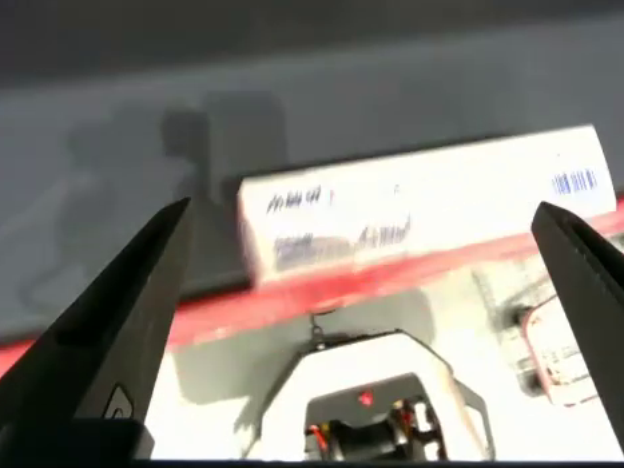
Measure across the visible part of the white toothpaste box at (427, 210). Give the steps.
True size ≈ 4.8 cm
Edge pixels: (418, 152), (434, 250)
Size in the image = √((434 − 418)² + (250 − 152)²) = 99 px
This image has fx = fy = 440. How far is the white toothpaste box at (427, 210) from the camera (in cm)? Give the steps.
Depth = focal length × true size / size in the image = 440 × 4.8 / 99 = 21.3 cm
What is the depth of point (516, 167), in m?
0.22
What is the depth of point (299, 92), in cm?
26.7
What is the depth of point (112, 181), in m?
0.23
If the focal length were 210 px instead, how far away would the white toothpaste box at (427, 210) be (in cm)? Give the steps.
Depth = focal length × true size / size in the image = 210 × 4.8 / 99 = 10.2 cm
